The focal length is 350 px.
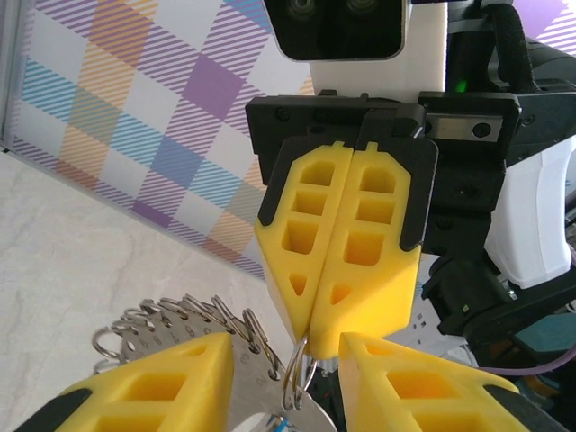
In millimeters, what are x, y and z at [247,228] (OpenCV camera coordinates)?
(-80, 25, 792)

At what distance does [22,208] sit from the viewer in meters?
0.59

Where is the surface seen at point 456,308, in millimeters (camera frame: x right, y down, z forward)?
(189, 99, 381)

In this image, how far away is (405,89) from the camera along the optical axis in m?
0.14

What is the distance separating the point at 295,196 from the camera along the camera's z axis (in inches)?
4.55

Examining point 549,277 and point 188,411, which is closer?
point 188,411

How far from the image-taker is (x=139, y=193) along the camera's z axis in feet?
2.52

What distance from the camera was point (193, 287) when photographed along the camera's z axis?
2.207 feet

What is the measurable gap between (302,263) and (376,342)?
3.1 cm

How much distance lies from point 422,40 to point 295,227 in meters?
0.08

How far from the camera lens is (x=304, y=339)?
9.6 cm

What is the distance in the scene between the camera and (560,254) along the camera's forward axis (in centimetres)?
31.9

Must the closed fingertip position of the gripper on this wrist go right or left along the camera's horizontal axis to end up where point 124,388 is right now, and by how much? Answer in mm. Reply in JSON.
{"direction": "left", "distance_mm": 30}

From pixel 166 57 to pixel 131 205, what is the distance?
0.34 m

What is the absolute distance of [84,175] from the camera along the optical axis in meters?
0.75

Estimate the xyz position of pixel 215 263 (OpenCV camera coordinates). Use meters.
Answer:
(-0.143, 0.098, 0.749)

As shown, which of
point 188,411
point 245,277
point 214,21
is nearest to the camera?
point 188,411

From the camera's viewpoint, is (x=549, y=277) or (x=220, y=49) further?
(x=220, y=49)

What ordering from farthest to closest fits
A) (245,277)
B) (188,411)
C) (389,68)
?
(245,277)
(389,68)
(188,411)

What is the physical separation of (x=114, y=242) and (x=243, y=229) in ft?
0.87

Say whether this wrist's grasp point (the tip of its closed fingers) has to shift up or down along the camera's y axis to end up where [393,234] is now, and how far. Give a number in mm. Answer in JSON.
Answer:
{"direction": "up", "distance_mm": 30}

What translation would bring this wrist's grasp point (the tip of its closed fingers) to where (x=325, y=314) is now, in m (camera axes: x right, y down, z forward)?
(0.011, -0.009, 0.001)

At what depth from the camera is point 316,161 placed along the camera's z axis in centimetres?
12.0

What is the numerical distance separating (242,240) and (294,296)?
0.72m

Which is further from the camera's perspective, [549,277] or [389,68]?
[549,277]

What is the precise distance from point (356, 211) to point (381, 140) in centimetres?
2.8

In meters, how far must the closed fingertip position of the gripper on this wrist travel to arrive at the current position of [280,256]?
0.03
